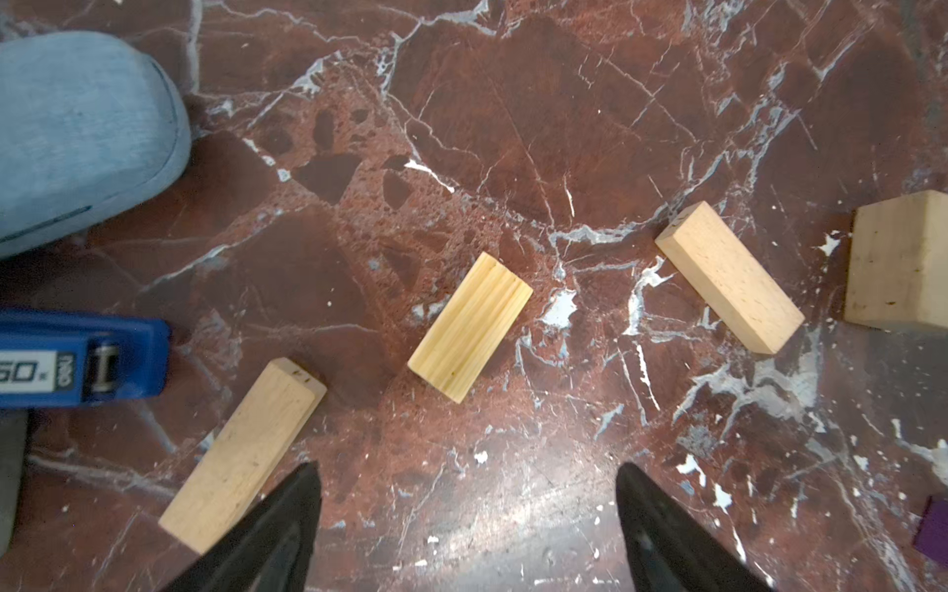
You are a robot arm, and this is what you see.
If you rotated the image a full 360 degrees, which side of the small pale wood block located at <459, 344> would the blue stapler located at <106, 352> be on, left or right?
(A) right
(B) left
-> B
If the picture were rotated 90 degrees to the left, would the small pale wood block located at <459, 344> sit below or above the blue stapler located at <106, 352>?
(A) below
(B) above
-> B
